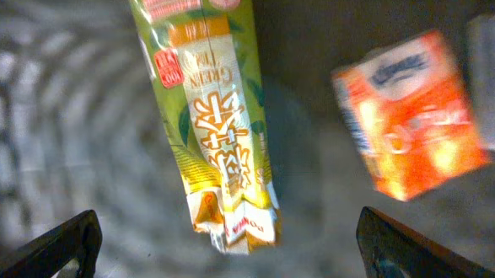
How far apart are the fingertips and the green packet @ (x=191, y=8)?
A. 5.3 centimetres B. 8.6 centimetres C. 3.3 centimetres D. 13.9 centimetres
B
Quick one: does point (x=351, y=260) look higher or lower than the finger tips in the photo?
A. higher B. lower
B
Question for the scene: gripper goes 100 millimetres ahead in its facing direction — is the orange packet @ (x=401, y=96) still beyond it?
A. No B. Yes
A
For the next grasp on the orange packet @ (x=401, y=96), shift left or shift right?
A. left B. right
B
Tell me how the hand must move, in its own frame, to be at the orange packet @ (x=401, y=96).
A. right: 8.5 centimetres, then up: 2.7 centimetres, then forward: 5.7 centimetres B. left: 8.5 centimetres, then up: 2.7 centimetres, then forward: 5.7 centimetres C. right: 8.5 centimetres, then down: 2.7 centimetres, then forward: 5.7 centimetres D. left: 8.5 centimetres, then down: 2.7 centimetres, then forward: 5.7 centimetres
A
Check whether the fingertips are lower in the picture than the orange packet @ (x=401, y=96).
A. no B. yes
B
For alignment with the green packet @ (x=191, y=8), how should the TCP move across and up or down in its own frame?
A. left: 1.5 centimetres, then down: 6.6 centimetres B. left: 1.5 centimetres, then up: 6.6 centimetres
B
